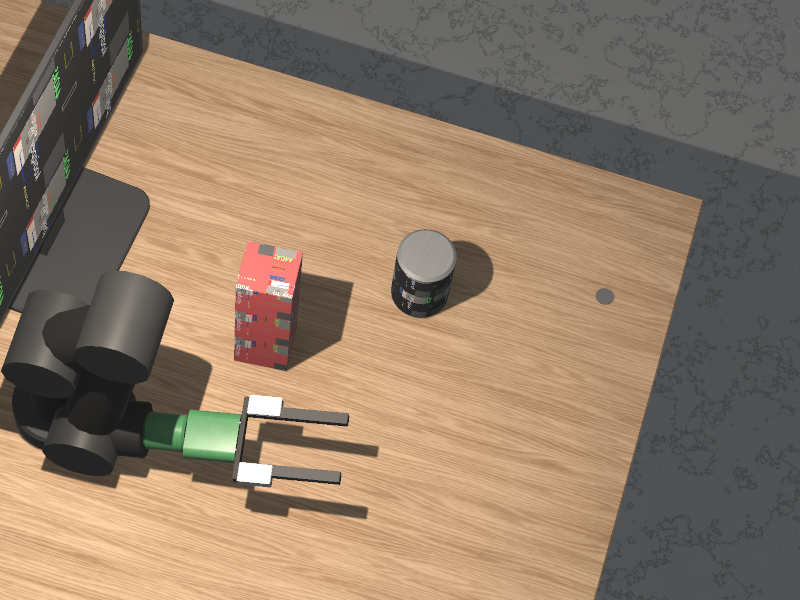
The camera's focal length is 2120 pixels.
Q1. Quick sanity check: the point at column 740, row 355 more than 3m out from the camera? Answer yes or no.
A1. yes

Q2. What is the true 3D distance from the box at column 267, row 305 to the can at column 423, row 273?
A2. about 0.22m

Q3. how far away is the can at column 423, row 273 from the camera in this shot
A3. about 2.62m

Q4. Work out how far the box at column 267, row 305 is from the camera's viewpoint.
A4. about 2.51m

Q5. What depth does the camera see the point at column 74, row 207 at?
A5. about 2.73m

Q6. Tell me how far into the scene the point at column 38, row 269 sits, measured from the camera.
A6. about 2.69m

